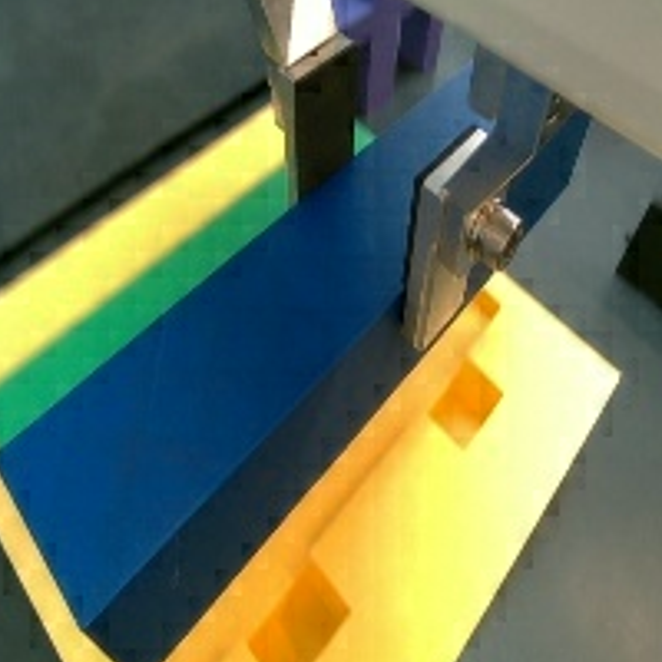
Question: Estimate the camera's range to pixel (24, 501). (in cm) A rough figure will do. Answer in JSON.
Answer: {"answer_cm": 10}

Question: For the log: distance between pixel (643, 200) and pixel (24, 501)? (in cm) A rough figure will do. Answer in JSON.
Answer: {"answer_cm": 42}

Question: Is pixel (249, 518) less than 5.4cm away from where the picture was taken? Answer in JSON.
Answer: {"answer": false}

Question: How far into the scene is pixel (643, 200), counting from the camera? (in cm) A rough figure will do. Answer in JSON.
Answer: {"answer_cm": 39}

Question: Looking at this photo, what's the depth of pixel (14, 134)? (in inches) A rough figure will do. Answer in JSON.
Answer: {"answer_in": 13}

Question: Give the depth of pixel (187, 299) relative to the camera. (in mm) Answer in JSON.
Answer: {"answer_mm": 126}

